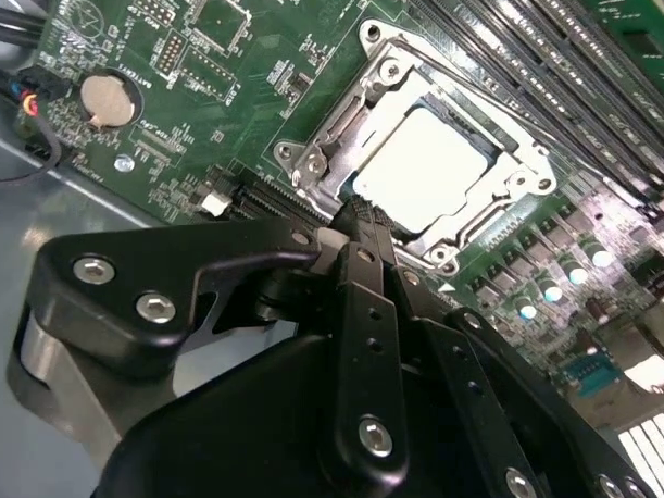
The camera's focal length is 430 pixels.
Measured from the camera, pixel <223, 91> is 16.5cm away.
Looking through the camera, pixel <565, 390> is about 24.4cm away.
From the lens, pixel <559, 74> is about 15.4cm away.
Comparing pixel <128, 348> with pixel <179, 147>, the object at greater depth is pixel <179, 147>.
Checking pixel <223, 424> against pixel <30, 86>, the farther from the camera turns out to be pixel <30, 86>.
